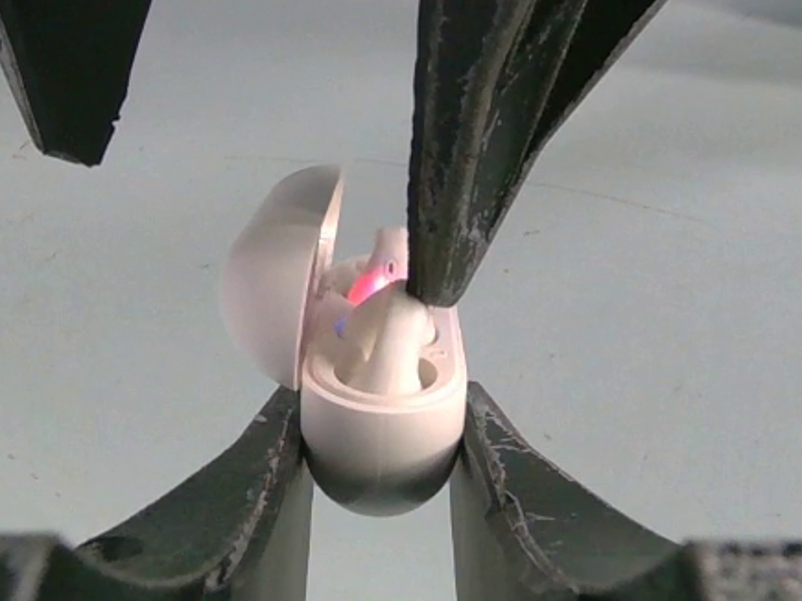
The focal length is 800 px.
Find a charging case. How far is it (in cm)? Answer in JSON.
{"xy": [378, 436], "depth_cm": 10.7}
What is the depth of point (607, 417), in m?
0.379
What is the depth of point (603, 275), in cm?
40.8
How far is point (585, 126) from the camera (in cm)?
44.3
